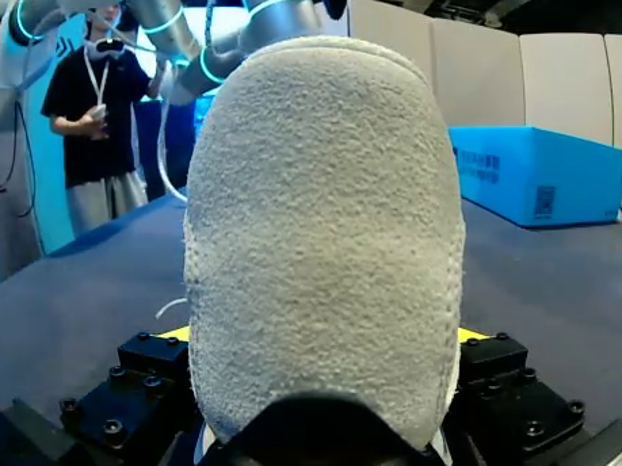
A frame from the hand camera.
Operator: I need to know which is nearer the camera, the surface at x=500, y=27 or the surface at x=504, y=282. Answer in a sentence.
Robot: In the comparison between the surface at x=500, y=27 and the surface at x=504, y=282, the closer to the camera is the surface at x=504, y=282.
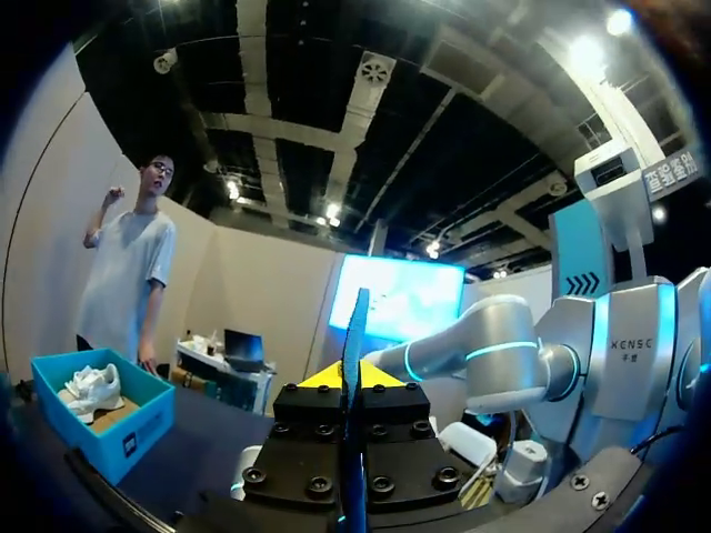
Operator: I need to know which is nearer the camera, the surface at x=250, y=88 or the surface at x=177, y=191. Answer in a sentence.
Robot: In the comparison between the surface at x=250, y=88 and the surface at x=177, y=191, the closer to the camera is the surface at x=250, y=88.
